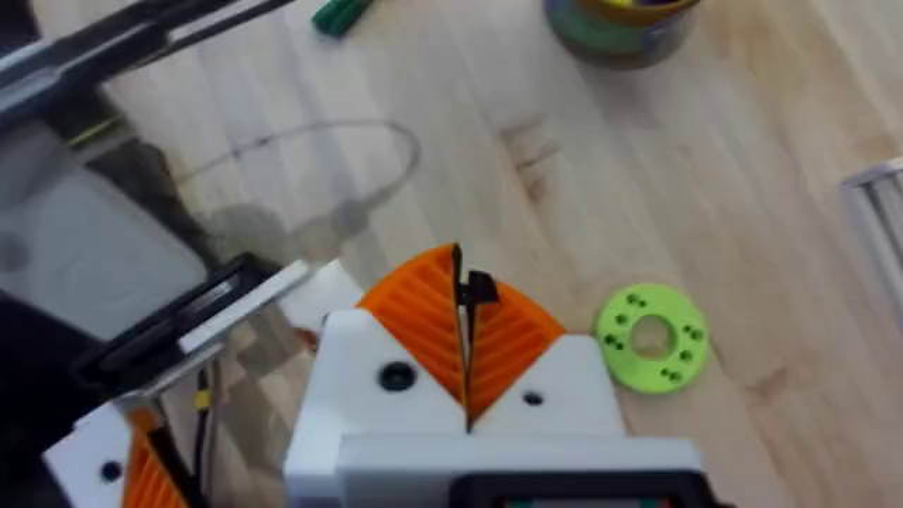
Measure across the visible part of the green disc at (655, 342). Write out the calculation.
Physical size ≈ 8.7 cm
Edges: (611, 298), (691, 377)
Apparent size = √((691 - 611)² + (377 - 298)²) = 112 px
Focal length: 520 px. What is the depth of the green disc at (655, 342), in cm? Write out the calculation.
Distance = focal length × physical size / apparent size = 520 × 8.7 / 112 = 40.4 cm
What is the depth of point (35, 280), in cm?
20.9
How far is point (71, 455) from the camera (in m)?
0.26
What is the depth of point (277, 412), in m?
0.43
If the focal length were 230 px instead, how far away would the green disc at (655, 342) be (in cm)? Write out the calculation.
Distance = focal length × physical size / apparent size = 230 × 8.7 / 112 = 17.9 cm
